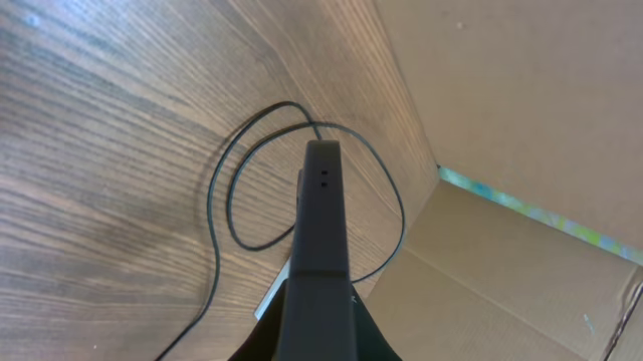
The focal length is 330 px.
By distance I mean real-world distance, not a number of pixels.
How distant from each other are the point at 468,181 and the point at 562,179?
0.250 metres

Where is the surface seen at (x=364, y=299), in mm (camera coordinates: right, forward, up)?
(106, 832, -302)

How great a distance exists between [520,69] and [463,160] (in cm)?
33.5

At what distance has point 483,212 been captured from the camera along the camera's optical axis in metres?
0.793

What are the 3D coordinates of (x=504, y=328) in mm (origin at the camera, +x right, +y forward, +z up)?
(387, 686, -313)

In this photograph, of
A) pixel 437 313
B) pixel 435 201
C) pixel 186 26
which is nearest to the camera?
pixel 186 26

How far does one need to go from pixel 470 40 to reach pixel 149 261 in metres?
0.450

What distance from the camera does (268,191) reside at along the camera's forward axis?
0.430 metres

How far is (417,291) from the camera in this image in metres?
0.797

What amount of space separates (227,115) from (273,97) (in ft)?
0.203

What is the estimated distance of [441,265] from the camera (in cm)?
79.5

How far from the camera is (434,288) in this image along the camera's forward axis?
2.567 ft

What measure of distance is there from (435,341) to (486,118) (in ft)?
1.677

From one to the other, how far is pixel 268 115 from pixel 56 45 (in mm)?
199

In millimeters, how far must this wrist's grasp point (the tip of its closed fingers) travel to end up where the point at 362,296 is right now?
777

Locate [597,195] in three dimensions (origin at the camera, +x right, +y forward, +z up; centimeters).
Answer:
(44.7, 52.5, -2.3)

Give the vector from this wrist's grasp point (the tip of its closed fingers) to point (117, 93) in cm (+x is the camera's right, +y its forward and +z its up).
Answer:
(-16.5, 16.6, 10.4)

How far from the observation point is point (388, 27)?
1.521 ft

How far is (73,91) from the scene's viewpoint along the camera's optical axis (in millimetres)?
240

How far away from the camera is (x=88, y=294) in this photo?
1.016ft

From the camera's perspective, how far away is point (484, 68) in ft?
1.397

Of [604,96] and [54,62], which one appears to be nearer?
[54,62]

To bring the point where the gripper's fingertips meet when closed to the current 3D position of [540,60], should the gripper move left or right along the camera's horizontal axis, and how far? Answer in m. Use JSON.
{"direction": "right", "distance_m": 0.247}

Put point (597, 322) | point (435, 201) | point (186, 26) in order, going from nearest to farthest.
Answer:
point (186, 26) < point (597, 322) < point (435, 201)

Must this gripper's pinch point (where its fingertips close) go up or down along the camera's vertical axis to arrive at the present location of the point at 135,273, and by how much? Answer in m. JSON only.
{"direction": "down", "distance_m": 0.062}

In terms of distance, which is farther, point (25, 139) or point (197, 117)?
point (197, 117)

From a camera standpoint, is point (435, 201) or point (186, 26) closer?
point (186, 26)
